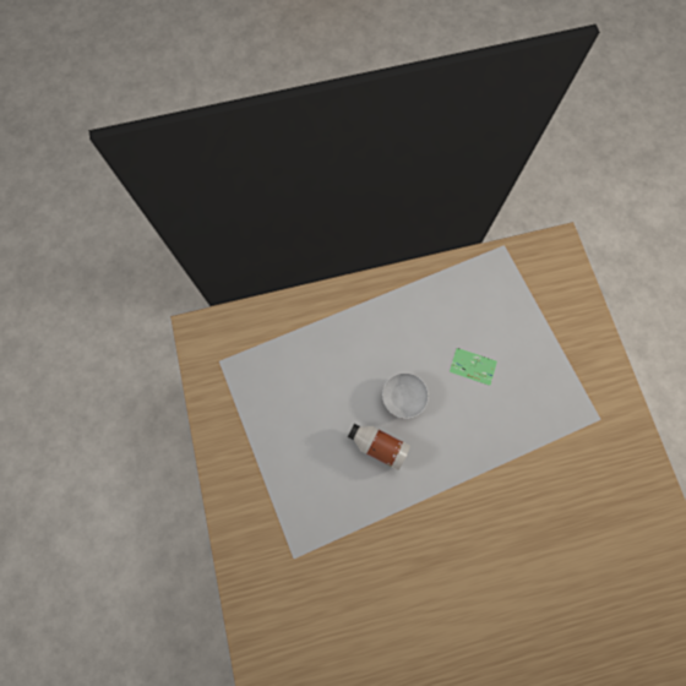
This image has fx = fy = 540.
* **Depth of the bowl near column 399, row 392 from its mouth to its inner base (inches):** 1.0
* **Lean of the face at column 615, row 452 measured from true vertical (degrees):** 90
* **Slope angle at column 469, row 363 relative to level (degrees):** 0
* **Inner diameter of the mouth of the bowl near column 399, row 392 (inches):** 3.4
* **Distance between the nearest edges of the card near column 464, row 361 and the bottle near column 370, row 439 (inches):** 6.9
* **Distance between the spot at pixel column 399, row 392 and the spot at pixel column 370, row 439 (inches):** 4.9
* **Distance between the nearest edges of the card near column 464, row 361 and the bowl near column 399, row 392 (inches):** 2.7
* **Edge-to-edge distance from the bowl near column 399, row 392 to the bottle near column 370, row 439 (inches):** 1.5
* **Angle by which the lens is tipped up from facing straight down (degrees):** 15
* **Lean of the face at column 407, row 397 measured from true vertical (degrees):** 90
